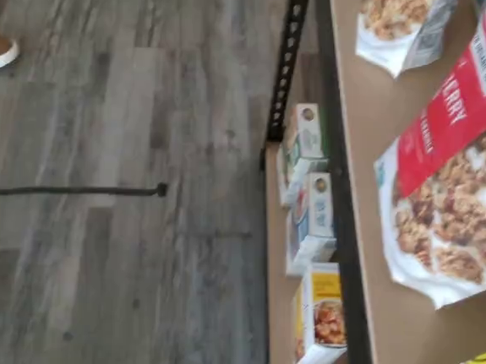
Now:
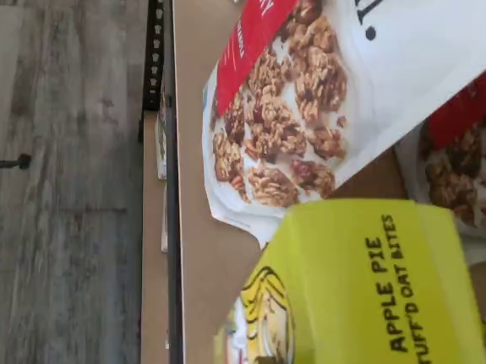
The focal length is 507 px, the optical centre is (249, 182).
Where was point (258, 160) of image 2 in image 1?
[448, 242]
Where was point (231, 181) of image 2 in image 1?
[415, 253]
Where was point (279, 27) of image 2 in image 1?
[473, 139]
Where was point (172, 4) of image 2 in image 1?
[340, 84]
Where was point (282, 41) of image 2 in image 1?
[477, 152]
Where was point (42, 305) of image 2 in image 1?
[181, 321]
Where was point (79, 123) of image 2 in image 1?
[208, 153]
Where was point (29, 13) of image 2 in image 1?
[161, 53]
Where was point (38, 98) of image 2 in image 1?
[172, 131]
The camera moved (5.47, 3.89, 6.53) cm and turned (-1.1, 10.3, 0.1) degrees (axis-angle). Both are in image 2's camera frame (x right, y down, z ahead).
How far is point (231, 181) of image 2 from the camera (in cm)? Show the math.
Match in image 1: (415, 253)
Lens distortion: small
With the camera's turn undone = (415, 253) rotated by (1.1, -10.3, -0.1) degrees = (319, 240)
Parallax in x = 319 - 231 = 88 px
Pixels from centre = 319 - 249 = 70 px
Depth = (focal length × move right - pixels from centre × move ahead) / parallax = (507 × 5.47 - 70 × 6.53) / 88 = (2773.29 - 457.1) / 88 = 2316.19 / 88 = 26.3 cm
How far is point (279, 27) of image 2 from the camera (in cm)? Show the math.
Match in image 1: (473, 139)
Lens distortion: small
With the camera's turn undone = (473, 139) rotated by (1.1, -10.3, -0.1) degrees = (371, 132)
Parallax in y = 132 - 27 = 105 px
Pixels from centre = 132 - 182 = -50 px
Depth = (focal length × move down - pixels from centre × move ahead) / parallax = (507 × 3.89 - (-50) × 6.53) / 105 = (1972.23 - (-326.5)) / 105 = 2298.73 / 105 = 21.9 cm
